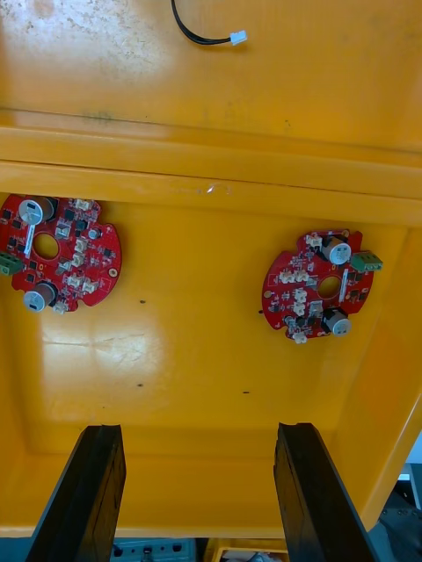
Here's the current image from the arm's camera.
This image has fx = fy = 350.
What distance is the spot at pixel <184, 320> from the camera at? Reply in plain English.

The camera is 0.278 m from the spot at pixel <184, 320>.

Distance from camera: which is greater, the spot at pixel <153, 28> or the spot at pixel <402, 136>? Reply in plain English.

I think the spot at pixel <402, 136>.

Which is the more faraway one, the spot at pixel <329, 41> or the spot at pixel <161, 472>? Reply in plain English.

The more distant is the spot at pixel <161, 472>.

